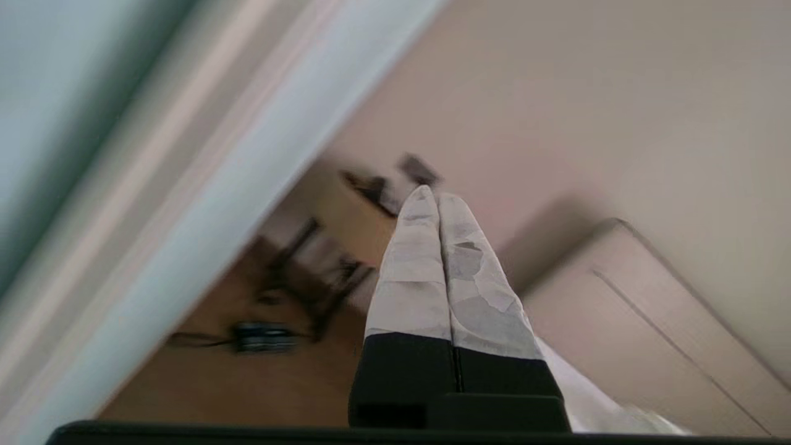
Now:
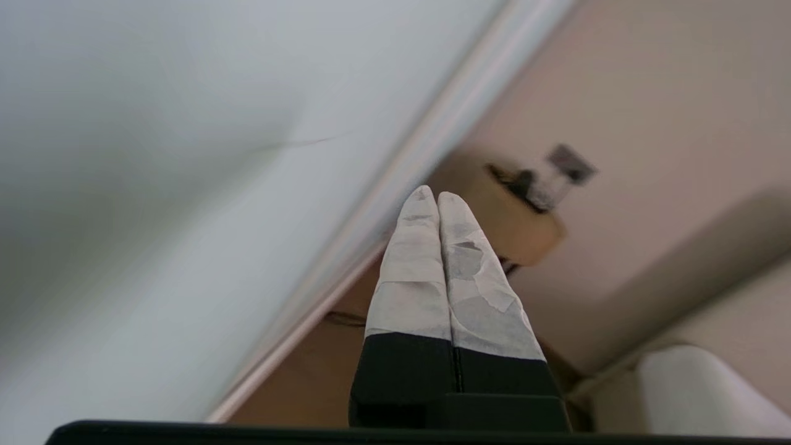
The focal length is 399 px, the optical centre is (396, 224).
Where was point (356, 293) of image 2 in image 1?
[205, 309]
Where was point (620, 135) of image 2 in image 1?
[458, 147]
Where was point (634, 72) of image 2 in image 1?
[467, 93]
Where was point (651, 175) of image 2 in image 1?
[482, 183]
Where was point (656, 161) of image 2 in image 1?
[486, 170]
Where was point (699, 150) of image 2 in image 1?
[517, 163]
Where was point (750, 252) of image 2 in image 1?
[553, 246]
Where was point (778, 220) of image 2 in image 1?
[570, 220]
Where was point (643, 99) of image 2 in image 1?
[475, 117]
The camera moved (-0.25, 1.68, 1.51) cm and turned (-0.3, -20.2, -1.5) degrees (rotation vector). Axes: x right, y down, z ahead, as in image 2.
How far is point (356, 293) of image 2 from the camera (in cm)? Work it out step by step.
Same point in image 1: (205, 309)
Lens distortion: small
With the camera's turn undone = (205, 309) rotated by (0.3, 20.2, 1.5) degrees = (357, 296)
Disparity in y = 296 - 293 = 3 px, too small to triangulate
Depth ~ 156.6 cm
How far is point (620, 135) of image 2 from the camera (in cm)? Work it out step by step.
Same point in image 1: (458, 147)
Lens distortion: small
With the camera's turn undone = (458, 147) rotated by (0.3, 20.2, 1.5) degrees = (620, 138)
Disparity in y = 138 - 135 = 3 px, too small to triangulate
Depth ~ 167.7 cm
